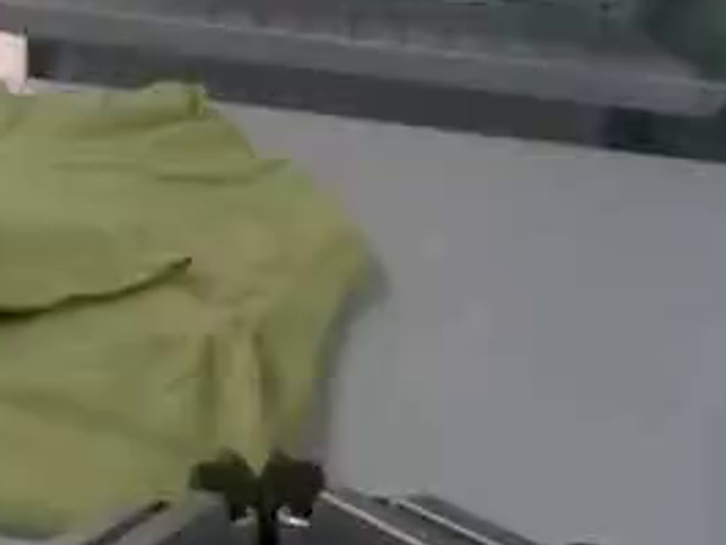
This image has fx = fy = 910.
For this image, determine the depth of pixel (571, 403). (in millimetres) I'd say 293 millimetres.
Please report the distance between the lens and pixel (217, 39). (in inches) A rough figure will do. The camera is 41 inches from pixel (217, 39).
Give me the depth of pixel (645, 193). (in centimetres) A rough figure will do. It's 50 centimetres away.
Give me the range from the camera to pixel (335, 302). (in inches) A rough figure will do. Roughly 13 inches from the viewpoint.
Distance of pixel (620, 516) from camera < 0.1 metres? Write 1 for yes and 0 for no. 0
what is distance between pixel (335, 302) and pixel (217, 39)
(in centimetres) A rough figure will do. Around 80 centimetres.
